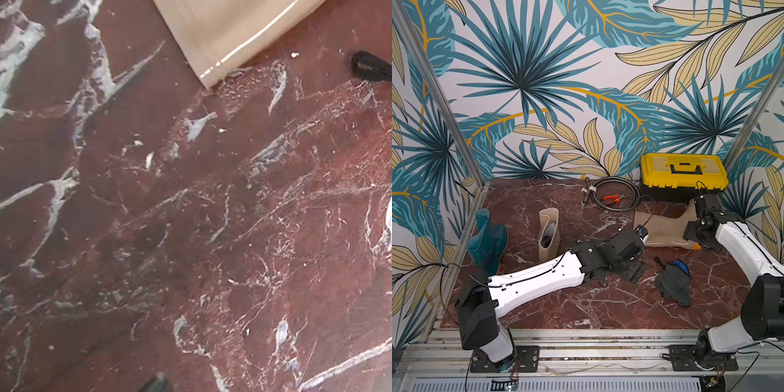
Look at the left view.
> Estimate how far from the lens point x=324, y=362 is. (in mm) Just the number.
273
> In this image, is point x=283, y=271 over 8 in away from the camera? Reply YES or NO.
YES
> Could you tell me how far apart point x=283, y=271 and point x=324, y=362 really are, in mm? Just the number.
58
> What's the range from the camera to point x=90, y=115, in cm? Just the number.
33.8
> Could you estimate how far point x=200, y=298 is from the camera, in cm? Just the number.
29.9
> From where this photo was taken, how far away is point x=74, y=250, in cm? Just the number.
32.4
